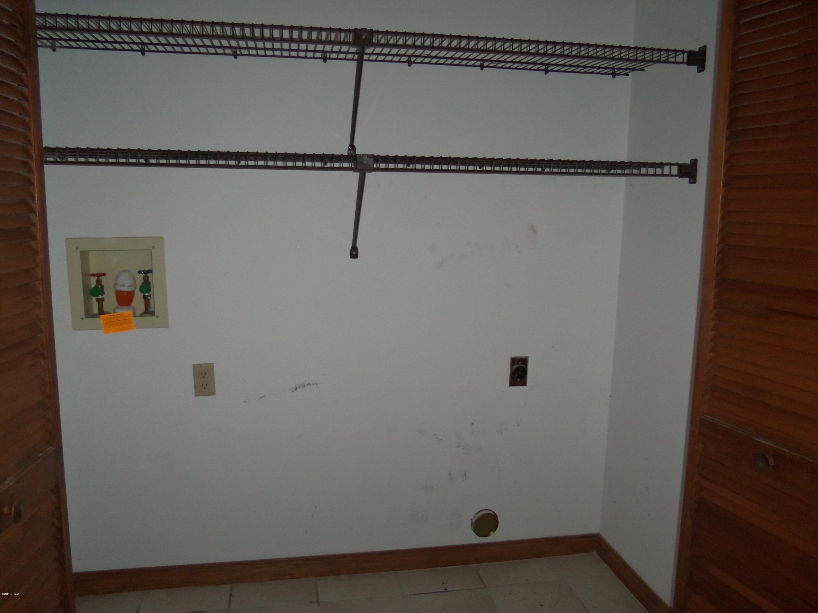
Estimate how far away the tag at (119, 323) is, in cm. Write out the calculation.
Edges: (101, 324), (134, 320)
Real size ≈ 10.8 cm
Size in the image = sqrt((134 - 101)^2 + (324 - 320)^2) = 33 px
Focal length ≈ 660 px
Depth = focal length * real size / size in the image = 660 * 10.8 / 33 = 216.0 cm
